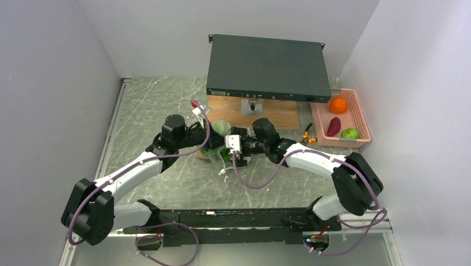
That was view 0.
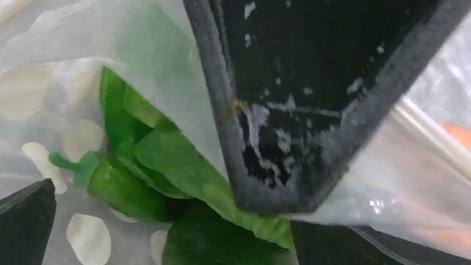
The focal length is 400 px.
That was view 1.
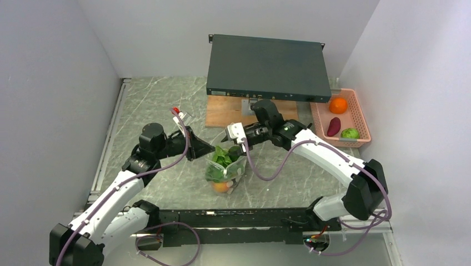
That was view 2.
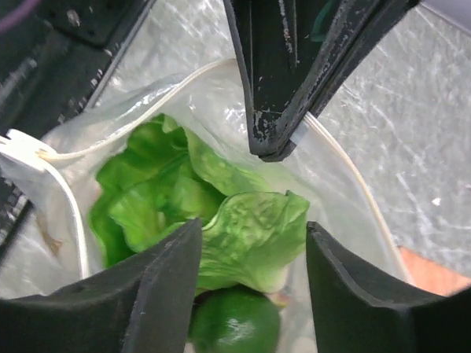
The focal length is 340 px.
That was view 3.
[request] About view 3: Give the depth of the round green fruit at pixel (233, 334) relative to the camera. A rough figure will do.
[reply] about 22 cm
